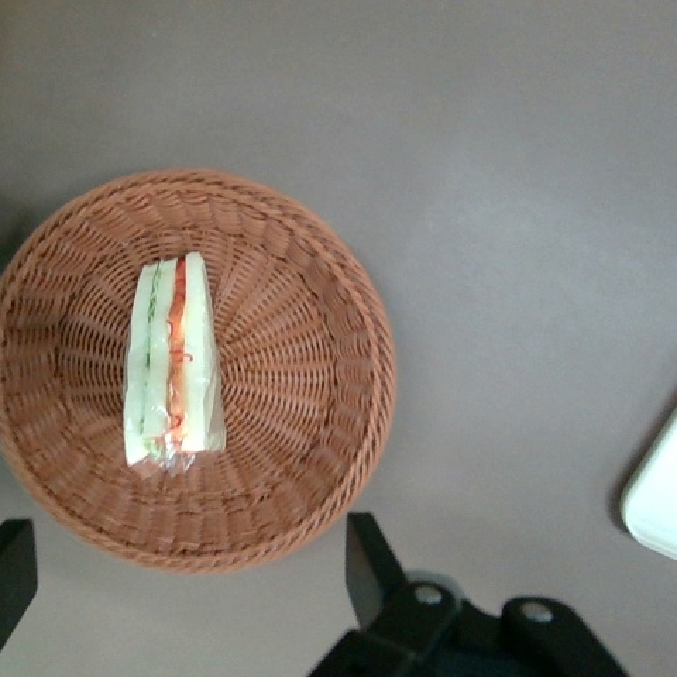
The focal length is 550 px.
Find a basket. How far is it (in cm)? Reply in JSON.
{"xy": [306, 349], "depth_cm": 41.7}
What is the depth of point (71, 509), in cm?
41.5
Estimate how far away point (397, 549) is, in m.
0.466
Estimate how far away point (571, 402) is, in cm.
43.2
